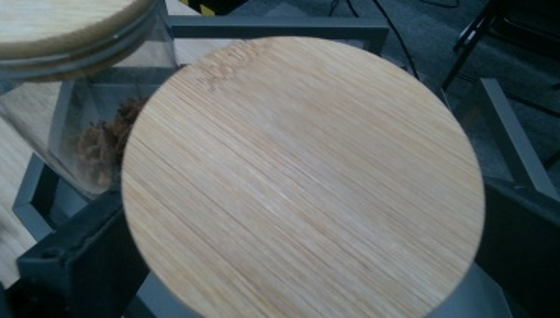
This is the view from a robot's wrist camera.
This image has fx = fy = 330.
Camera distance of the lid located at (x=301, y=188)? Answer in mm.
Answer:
Around 62 mm.
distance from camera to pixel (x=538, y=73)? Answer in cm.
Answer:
Its depth is about 138.3 cm.
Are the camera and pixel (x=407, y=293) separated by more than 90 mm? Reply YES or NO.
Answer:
NO.
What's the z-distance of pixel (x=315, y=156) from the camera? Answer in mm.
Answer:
It's 66 mm away.
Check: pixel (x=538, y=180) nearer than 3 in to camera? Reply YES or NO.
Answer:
NO.
